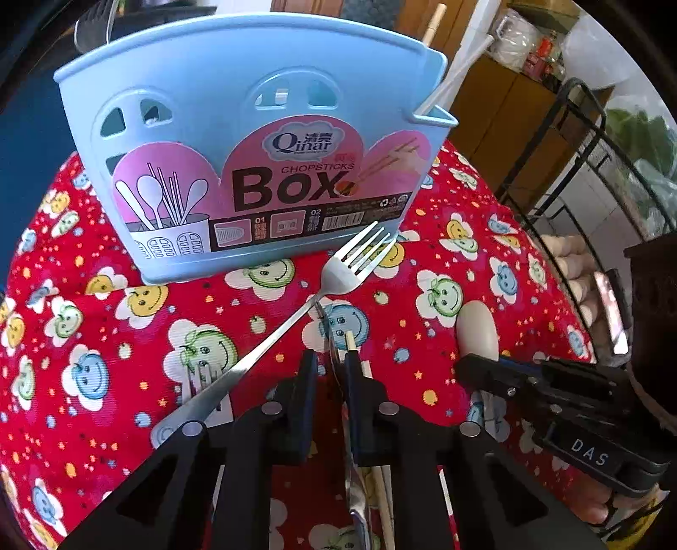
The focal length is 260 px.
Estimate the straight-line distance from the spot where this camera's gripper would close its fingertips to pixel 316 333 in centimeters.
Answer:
1.5

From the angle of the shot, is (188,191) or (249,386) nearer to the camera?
(188,191)

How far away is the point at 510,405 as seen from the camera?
131 millimetres

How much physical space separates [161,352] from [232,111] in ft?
0.36

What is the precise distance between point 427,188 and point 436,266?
0.403 ft

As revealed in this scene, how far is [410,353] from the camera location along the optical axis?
0.467 feet

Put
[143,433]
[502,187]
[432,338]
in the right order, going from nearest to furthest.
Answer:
[143,433] → [432,338] → [502,187]

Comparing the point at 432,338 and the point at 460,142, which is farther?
the point at 460,142

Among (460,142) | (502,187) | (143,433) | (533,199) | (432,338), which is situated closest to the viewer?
(143,433)

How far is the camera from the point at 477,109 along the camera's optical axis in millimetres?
747

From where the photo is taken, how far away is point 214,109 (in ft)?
0.22

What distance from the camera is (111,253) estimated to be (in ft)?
0.46

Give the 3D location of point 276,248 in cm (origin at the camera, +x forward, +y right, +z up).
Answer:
(14.5, -3.2, 2.4)

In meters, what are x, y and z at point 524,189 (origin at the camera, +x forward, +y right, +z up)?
(0.576, 0.565, 0.295)

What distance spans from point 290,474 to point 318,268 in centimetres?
11.3

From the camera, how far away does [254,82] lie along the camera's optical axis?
0.207 feet

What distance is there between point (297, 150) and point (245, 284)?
0.241 feet

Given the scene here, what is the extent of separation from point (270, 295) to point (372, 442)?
0.296 ft

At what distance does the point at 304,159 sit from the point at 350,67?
0.04 m

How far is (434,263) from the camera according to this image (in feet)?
0.55

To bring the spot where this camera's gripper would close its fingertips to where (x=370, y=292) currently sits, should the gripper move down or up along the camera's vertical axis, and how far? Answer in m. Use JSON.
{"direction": "up", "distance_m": 0.033}

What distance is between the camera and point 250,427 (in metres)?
0.07

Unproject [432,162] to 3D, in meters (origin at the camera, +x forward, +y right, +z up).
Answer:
(0.134, 0.059, 0.075)

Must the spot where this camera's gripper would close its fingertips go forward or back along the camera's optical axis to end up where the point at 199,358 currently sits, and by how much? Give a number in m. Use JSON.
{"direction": "back", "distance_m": 0.018}

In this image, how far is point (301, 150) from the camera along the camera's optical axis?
0.09 meters

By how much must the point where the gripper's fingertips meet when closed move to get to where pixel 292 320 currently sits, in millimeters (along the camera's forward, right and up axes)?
(2, -21, 19)

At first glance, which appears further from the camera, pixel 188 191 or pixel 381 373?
pixel 381 373
